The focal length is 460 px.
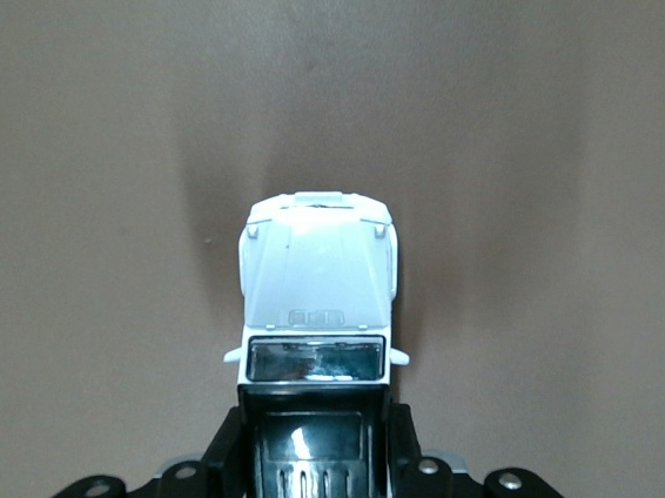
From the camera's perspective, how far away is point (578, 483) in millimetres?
183

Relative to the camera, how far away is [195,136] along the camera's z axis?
16.4cm

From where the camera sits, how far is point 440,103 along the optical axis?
0.16m

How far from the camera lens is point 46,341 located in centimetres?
18.1

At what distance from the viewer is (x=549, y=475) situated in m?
0.18

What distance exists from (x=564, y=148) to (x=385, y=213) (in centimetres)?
7.0

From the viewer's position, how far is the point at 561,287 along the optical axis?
16.8 cm

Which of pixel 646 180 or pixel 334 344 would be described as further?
pixel 646 180

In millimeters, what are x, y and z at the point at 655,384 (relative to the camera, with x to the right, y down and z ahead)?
(128, 54, 173)

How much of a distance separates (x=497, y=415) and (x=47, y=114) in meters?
0.20

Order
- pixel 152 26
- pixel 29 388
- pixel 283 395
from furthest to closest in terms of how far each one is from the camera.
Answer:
pixel 29 388
pixel 152 26
pixel 283 395

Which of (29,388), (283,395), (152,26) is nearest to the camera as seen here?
(283,395)

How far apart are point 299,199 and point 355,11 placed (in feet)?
0.22

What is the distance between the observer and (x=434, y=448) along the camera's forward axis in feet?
0.59

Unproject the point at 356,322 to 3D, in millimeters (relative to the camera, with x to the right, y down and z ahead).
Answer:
(8, 23, 140)

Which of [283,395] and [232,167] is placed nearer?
[283,395]

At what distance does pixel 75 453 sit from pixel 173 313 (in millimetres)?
77

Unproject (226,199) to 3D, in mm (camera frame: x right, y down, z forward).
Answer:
(-38, -18, 167)

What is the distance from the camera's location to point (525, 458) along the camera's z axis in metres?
0.18

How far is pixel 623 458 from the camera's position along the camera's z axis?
0.589 feet

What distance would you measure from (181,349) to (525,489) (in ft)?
0.43

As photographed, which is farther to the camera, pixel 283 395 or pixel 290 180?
pixel 290 180

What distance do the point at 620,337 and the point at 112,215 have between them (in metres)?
0.20
